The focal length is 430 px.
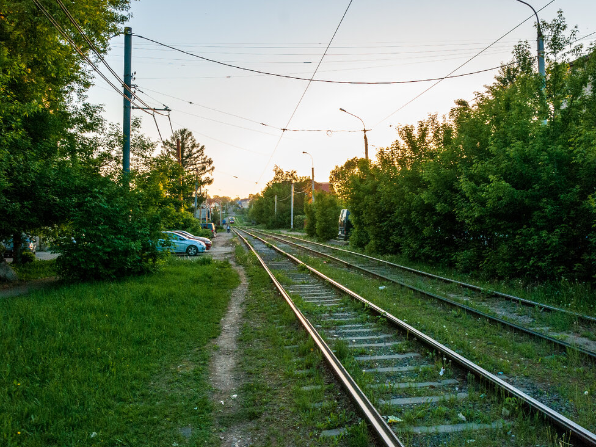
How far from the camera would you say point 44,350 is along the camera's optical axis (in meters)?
6.52

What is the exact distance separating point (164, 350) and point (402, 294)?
20.5 feet

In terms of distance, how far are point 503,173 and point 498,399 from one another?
8762mm

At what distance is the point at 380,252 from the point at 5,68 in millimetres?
17527

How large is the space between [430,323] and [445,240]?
9.26m

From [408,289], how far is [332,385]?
6650mm

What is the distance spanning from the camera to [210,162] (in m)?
80.1

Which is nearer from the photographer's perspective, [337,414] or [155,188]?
[337,414]

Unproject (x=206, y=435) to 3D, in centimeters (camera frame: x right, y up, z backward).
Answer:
(-90, -209, -430)

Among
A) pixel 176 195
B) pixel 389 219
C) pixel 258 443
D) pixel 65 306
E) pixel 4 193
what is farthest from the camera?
pixel 389 219

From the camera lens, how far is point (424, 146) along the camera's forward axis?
60.8ft

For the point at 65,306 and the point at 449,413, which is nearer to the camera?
the point at 449,413

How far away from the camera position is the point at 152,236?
14.1 meters

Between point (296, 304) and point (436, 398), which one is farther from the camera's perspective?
point (296, 304)

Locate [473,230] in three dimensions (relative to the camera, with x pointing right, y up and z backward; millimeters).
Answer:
(5785, -230, -13791)

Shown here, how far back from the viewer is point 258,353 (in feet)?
22.2

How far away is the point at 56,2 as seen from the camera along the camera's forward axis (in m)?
12.0

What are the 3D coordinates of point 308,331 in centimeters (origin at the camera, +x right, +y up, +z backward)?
(18, -185, -732)

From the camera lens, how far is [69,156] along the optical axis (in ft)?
51.9

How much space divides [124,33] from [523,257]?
47.8ft

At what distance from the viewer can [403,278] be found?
13.7m

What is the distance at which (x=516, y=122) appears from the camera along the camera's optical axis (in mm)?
11687

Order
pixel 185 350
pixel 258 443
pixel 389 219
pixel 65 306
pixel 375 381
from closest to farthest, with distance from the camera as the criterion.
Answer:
pixel 258 443 → pixel 375 381 → pixel 185 350 → pixel 65 306 → pixel 389 219
